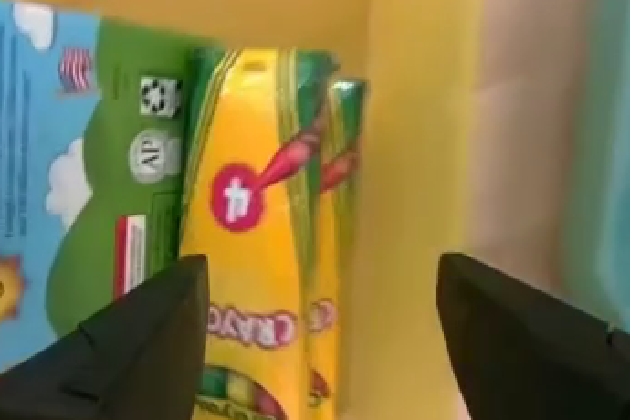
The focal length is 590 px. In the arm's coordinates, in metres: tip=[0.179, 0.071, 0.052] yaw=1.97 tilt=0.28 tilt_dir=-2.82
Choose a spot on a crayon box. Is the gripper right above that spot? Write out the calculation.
Crayon box: pixel (267, 249)
Spot straight below the gripper: (317, 251)
Offset right in the image ≈ -0.011 m
Offset up in the image ≈ 0.000 m
Image right, in the arm's axes = (cos(yaw), sin(yaw)) = (cos(1.97), sin(1.97)) = (-0.389, 0.921)
Image up, in the arm's axes = (-sin(yaw), cos(yaw)) = (-0.921, -0.389)
Move = offset right × image right + offset up × image up = -0.011 × (-0.389, 0.921) + 0.000 × (-0.921, -0.389) = (0.004, -0.010) m
New position = tip + move = (0.179, 0.071) + (0.004, -0.010) = (0.183, 0.061) m
Length of the move = √(0.004² + (-0.010)²) = 0.011 m
Lined up (within 0.02 m)? 0.011 < 0.02, so yes
